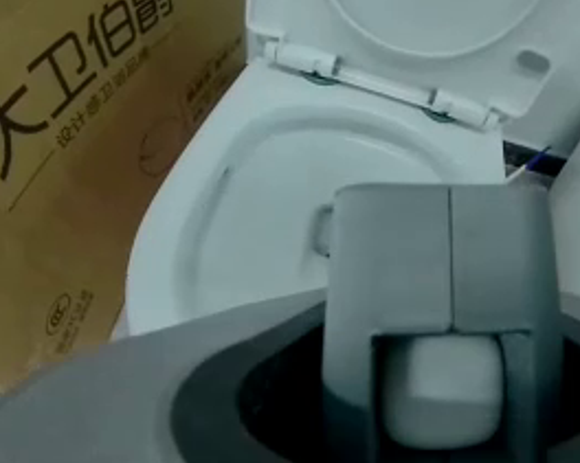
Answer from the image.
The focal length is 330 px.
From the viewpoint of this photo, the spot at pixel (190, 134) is 69.8 centimetres away.
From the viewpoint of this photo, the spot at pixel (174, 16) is 47.1 centimetres away.
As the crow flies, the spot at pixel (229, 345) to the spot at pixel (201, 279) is 27.1 centimetres.
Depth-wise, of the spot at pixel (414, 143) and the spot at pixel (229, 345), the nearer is the spot at pixel (229, 345).
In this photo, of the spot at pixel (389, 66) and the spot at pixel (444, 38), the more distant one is the spot at pixel (389, 66).
